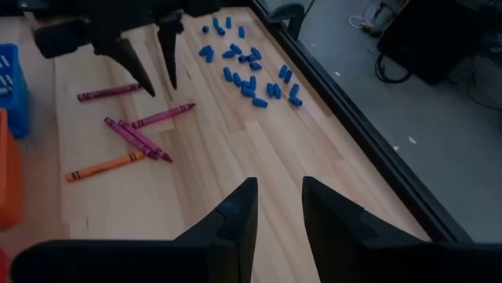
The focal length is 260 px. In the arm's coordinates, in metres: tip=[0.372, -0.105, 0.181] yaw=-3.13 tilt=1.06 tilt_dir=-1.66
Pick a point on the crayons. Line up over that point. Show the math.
Crayons: pixel (138, 136)
Where the gripper would land: (230, 280)
Offset right in the picture ~ -0.129 m
Offset up in the picture ~ 0.157 m
Picture right, in the arm's axes = (cos(yaw), sin(yaw)) = (cos(-3.13), sin(-3.13)) = (-1.000, -0.012)
Picture up, in the arm's axes = (-sin(yaw), cos(yaw)) = (0.012, -1.000)
Move = offset right * picture right + offset up * picture up = -0.129 * (-1.000, -0.012) + 0.157 * (0.012, -1.000) = (0.131, -0.155) m
Target = tip + move = (0.372, -0.105) + (0.131, -0.155) = (0.503, -0.260) m
Distance to move = sqrt(0.131**2 + (-0.155)**2) = 0.203 m
Already lined up (within 0.02 m)? 0.203 >= 0.02, so no
